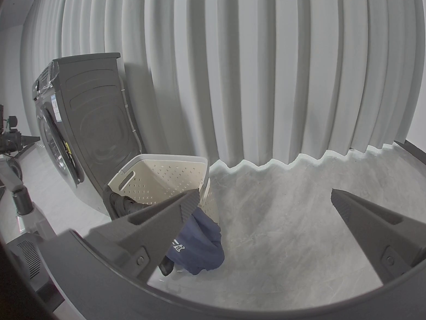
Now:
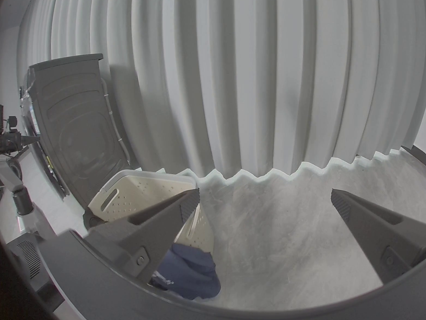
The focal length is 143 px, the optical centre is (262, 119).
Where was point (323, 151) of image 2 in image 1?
[318, 144]
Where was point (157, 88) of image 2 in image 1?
[169, 85]
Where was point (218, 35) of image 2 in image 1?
[225, 39]
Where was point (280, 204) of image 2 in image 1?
[279, 188]
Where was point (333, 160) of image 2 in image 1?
[328, 153]
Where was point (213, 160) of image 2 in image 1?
[218, 151]
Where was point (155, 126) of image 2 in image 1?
[167, 119]
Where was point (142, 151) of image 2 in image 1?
[152, 142]
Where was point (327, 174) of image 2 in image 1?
[322, 164]
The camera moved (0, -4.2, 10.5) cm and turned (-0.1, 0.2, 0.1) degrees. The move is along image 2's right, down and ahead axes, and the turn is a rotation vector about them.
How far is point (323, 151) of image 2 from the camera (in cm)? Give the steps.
In image 1: (318, 144)
Lens distortion: too large to triangulate
Depth ~ 84.8 cm
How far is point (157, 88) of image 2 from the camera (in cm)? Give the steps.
In image 1: (169, 85)
Lens distortion: too large to triangulate
Depth ~ 65.7 cm
